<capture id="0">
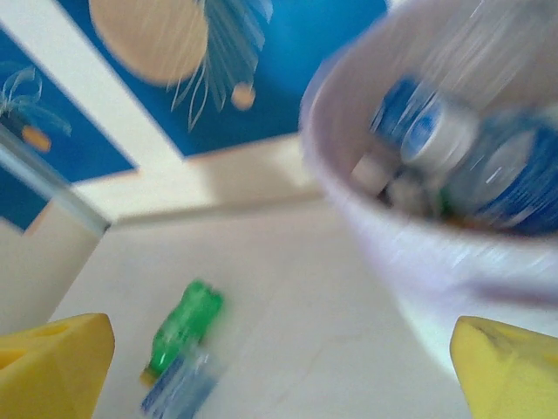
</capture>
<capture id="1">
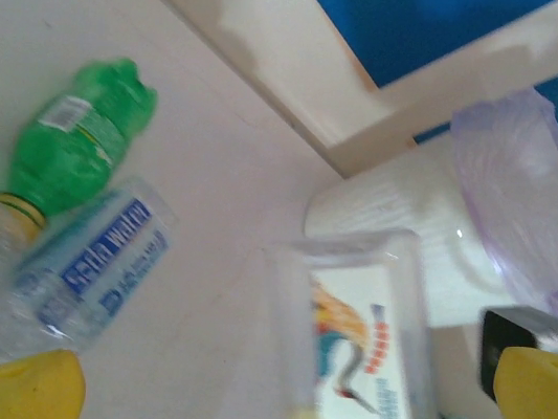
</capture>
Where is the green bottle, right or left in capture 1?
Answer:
left
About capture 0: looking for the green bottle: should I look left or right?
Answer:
left
